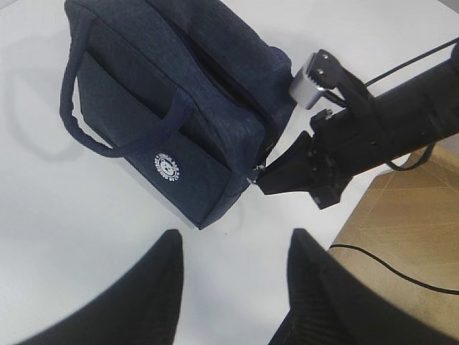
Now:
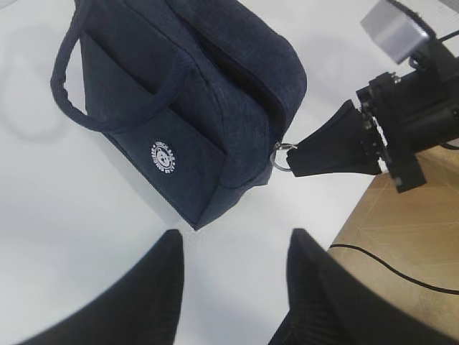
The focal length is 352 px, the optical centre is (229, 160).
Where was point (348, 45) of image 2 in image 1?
[348, 46]
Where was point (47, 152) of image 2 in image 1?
[49, 152]
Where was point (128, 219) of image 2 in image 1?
[129, 219]
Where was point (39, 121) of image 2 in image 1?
[41, 121]
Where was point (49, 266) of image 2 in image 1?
[50, 266]
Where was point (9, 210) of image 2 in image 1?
[11, 211]
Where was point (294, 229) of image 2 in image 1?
[294, 229]
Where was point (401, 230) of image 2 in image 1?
[400, 230]
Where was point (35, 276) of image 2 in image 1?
[37, 276]
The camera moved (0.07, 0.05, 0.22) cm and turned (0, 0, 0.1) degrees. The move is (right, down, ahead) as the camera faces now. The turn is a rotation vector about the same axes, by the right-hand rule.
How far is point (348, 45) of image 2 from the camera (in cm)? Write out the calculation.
Same point in image 1: (348, 46)
Lens distortion: small
With the camera's turn undone = (348, 46) rotated by (0, 0, -0.1) degrees = (348, 46)
Shift in y = 46 − 45 = 1 px, too small to triangulate
Depth by eye ≈ 59.2 cm
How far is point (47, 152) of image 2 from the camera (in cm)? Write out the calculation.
Same point in image 1: (49, 152)
Lens distortion: small
With the camera's turn undone = (49, 152) rotated by (0, 0, -0.1) degrees = (49, 152)
Shift in x = 49 − 47 = 2 px, too small to triangulate
Depth by eye ≈ 42.9 cm
